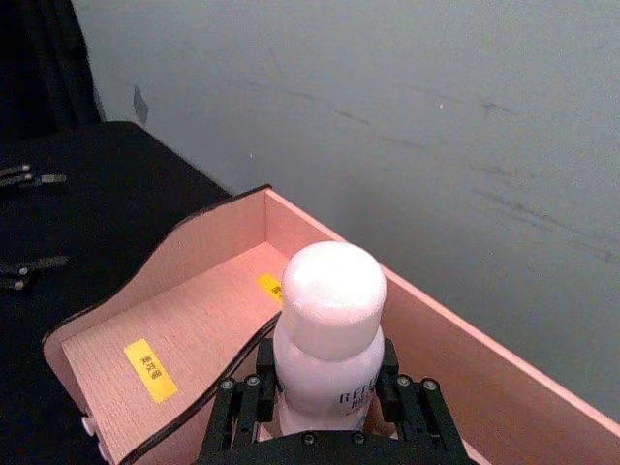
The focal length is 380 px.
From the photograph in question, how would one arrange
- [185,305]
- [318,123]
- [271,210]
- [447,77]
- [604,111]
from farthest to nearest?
[318,123], [271,210], [185,305], [447,77], [604,111]

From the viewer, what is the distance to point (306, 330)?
0.119 metres

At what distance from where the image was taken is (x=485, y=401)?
216 millimetres

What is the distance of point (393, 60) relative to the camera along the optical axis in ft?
0.932

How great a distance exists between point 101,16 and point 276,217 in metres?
0.603

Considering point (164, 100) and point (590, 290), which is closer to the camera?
point (590, 290)

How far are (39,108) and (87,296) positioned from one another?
635mm

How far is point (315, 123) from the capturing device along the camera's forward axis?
1.229ft

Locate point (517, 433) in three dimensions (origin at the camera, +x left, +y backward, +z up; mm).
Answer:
(-115, -207, -110)

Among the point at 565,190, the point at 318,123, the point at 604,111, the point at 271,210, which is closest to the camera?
the point at 604,111

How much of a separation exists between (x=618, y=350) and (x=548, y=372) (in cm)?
5.8

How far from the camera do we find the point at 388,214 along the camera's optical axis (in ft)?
1.157

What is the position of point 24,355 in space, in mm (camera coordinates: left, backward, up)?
(248, -332, -108)

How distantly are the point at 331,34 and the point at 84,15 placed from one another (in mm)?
644

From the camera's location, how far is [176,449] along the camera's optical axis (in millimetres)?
205

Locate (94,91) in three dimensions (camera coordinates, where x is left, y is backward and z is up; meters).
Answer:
(0.486, -0.863, 0.323)

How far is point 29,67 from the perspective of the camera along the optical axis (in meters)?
0.763

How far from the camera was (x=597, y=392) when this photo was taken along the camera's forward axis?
0.274 metres

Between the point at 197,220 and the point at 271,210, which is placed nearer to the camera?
the point at 197,220

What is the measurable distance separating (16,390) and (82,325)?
11.7 cm

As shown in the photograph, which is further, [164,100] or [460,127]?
[164,100]

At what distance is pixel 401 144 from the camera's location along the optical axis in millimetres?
311

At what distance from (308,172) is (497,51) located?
0.222 metres
